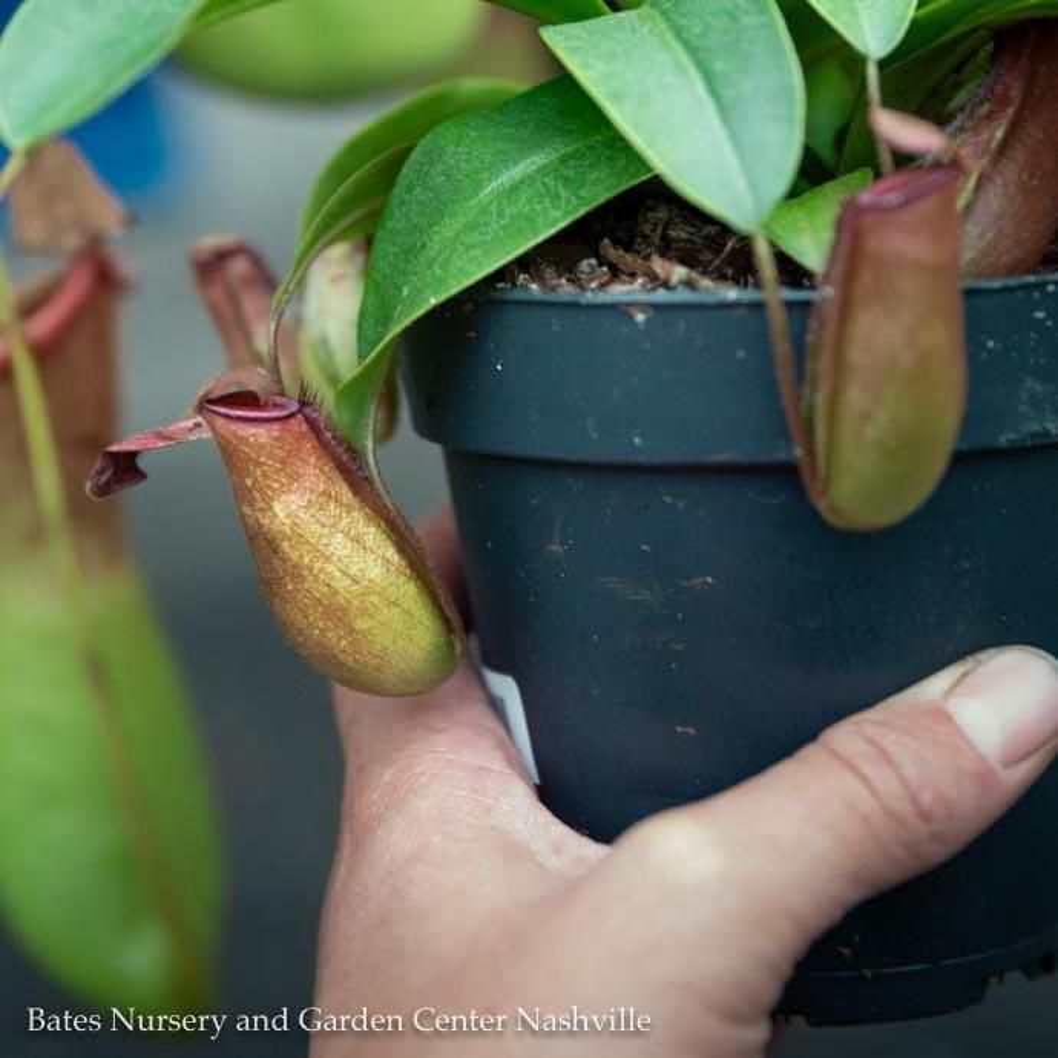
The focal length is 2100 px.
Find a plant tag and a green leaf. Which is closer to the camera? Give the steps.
Plant tag: pixel (511, 713), depth ~ 32.8 cm
Green leaf: pixel (482, 212), depth ~ 28.7 cm
Compare the depths: 28.7 < 32.8
Closer: green leaf
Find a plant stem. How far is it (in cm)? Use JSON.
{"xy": [784, 359], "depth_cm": 24.4}
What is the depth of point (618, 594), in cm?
29.4
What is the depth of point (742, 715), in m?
0.29
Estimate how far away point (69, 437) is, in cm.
42.0
